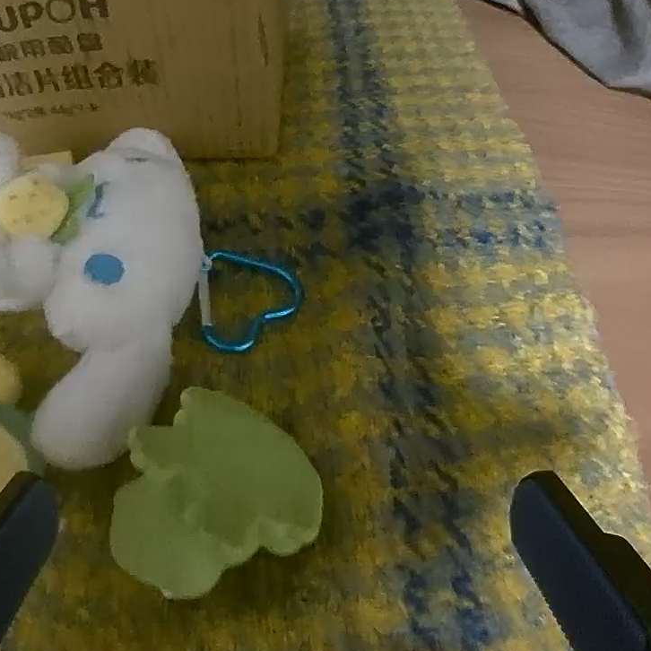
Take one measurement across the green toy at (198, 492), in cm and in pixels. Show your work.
True span ≈ 4.5 cm
Edge pixels: (148, 426), (249, 558)
Apparent span = √((249 − 148)² + (558 − 426)²) = 166 px
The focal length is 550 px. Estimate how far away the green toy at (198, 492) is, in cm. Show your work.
Distance from the camera = focal length × true span / apparent span = 550 × 4.5 / 166 = 14.9 cm
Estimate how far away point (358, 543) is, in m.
0.16
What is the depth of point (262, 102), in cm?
22.4
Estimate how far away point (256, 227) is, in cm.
23.3
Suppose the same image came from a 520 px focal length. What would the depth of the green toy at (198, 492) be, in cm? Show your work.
Distance from the camera = focal length × true span / apparent span = 520 × 4.5 / 166 = 14.1 cm
